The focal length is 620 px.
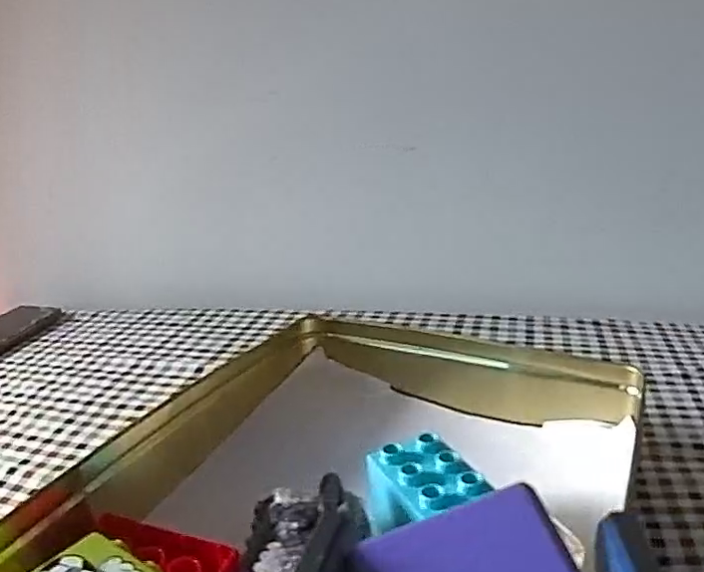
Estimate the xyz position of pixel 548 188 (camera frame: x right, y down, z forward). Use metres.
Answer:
(0.161, -0.084, 0.487)

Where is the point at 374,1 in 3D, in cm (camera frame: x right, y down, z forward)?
(0.9, -24.2, 47.9)

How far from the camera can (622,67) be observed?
0.45 metres

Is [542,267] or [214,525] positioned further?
[542,267]

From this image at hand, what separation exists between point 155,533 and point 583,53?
17.93 inches

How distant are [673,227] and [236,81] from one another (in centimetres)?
40.6

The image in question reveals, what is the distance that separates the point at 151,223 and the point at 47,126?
6.78 inches

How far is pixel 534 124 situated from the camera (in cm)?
47.6

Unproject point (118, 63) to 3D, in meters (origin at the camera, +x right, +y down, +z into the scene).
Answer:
(-0.238, -0.222, 0.545)

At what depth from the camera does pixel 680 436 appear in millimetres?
301

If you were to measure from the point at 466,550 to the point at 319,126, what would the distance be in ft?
1.52

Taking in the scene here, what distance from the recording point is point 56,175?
1.944 feet

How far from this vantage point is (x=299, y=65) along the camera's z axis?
508mm

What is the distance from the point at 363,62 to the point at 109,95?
0.847 ft

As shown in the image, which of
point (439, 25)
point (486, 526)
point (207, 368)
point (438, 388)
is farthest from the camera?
point (439, 25)

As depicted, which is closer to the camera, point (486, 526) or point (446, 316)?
point (486, 526)

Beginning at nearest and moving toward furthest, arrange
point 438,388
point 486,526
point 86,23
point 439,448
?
point 486,526 → point 439,448 → point 438,388 → point 86,23

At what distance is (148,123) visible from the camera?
55.4 cm

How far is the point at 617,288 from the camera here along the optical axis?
495 mm

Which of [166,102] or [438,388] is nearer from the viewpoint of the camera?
[438,388]

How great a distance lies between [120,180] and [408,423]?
41.2 cm

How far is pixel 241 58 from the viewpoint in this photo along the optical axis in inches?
20.41

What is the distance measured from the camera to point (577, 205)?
485 millimetres
